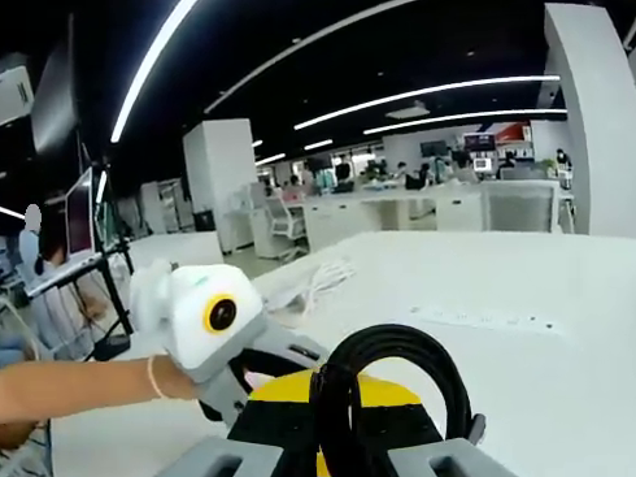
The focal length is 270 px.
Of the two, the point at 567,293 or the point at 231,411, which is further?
the point at 567,293

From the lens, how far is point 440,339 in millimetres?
337

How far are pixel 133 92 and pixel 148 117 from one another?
1356 millimetres

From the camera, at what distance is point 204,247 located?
216.0cm

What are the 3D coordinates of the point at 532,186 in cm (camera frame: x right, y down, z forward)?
(107.8, -28.7, 106.1)

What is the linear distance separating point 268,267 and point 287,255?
0.357 meters

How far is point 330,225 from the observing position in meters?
3.035

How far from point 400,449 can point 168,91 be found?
4383mm

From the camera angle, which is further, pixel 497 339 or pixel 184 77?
pixel 184 77

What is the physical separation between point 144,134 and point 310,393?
18.545 ft

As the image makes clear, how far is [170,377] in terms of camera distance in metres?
0.184

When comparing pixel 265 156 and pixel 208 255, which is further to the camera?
pixel 265 156

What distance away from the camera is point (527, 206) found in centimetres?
111.3

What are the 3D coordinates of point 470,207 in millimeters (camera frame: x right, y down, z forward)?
(1228, -270, 1973)

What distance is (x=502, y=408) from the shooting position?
19.0 cm

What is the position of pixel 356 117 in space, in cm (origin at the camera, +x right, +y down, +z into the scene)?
(67.9, -225.0, 471.8)

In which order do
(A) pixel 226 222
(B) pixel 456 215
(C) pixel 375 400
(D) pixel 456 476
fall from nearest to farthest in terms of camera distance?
(D) pixel 456 476
(C) pixel 375 400
(B) pixel 456 215
(A) pixel 226 222

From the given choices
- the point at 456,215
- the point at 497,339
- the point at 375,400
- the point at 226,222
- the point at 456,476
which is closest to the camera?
the point at 456,476

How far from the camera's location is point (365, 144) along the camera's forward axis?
4.915m

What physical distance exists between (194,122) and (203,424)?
5.232 metres

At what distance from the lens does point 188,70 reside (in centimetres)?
279.1

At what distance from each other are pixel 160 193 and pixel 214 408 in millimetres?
5693

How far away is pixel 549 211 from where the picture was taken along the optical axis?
1.028 m
